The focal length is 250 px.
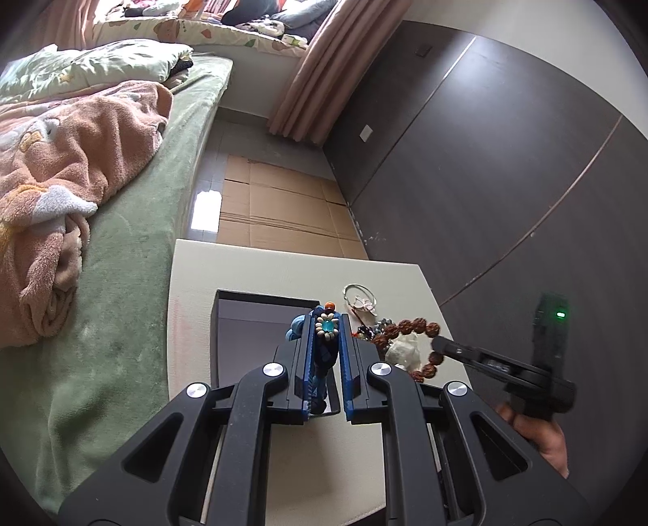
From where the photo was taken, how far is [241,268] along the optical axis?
0.987 feet

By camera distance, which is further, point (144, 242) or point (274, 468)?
point (144, 242)

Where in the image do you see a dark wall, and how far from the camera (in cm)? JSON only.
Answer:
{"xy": [486, 182], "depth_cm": 68.0}

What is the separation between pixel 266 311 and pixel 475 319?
718mm

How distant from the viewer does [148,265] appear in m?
0.237

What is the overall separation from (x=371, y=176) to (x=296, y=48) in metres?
0.968

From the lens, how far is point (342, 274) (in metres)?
0.379

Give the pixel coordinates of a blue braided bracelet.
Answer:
[324, 348]

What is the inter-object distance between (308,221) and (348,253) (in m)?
0.242

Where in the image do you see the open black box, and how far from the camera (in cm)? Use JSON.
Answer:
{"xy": [258, 327], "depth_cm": 22.4}

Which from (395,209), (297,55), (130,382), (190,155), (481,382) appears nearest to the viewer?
(130,382)

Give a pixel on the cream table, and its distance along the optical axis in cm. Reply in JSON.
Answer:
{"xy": [283, 267], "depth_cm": 33.3}

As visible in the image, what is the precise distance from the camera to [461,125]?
758 mm

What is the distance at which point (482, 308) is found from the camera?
26.27 inches

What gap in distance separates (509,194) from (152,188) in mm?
904

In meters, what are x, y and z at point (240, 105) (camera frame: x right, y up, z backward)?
(-0.559, 1.030, -1.366)

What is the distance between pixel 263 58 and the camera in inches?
44.41

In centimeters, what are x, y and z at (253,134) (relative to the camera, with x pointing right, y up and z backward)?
(-46.6, 83.0, -144.8)

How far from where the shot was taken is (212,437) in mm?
56

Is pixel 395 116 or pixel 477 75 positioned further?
pixel 395 116

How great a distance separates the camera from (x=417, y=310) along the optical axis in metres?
0.407
